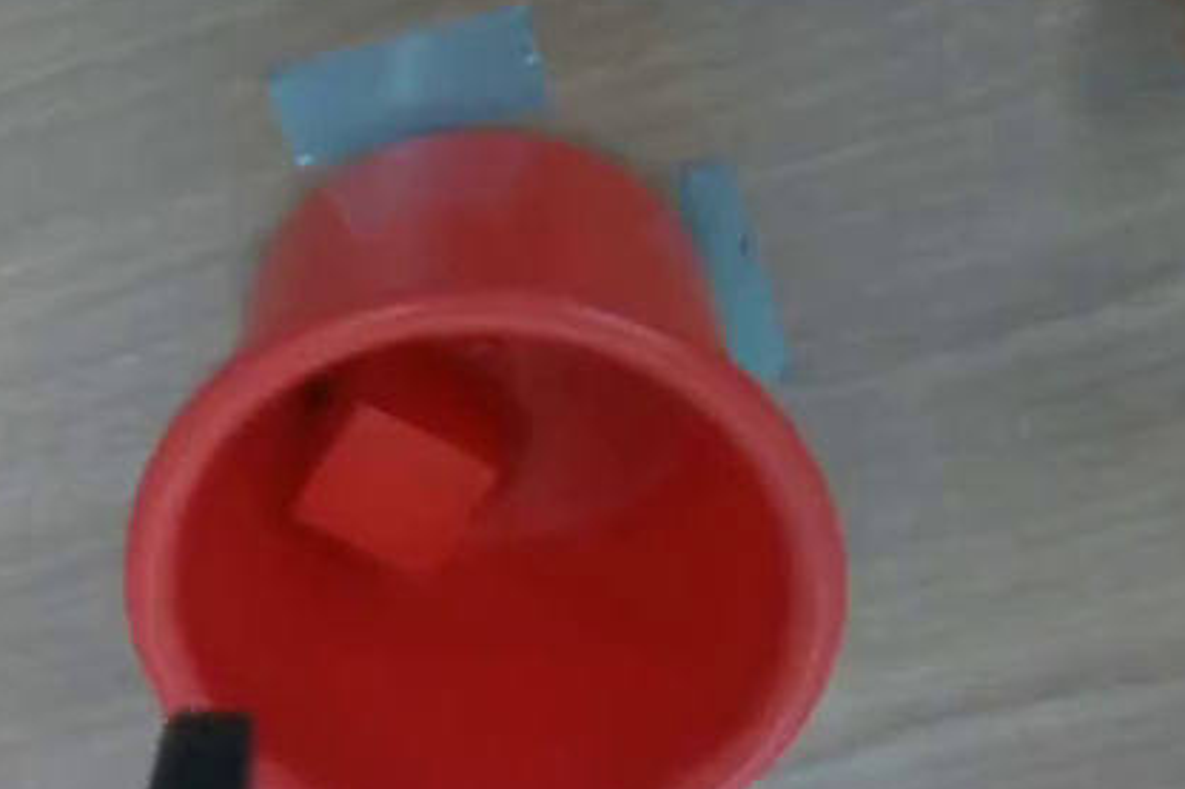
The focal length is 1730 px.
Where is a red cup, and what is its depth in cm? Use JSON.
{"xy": [519, 585], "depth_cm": 29.3}
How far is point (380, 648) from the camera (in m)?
0.275
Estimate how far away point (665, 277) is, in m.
0.245
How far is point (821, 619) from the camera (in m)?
0.226
